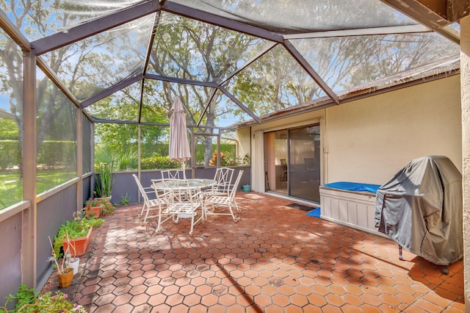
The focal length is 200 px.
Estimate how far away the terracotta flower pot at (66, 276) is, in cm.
211.9
